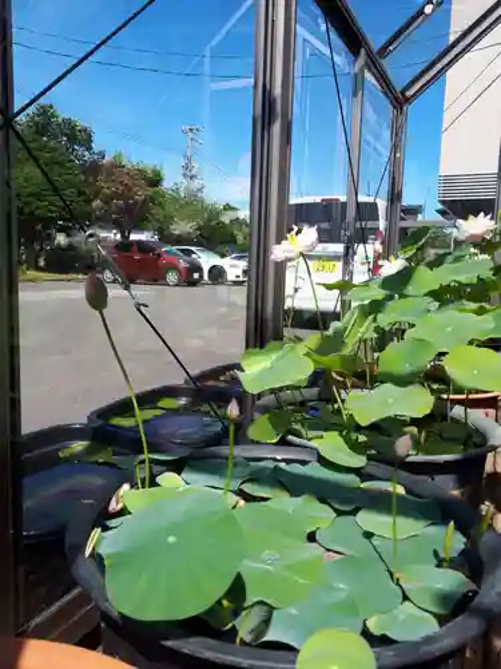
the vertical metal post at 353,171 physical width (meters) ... 0.05
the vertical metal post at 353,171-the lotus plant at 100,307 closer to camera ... lotus plant
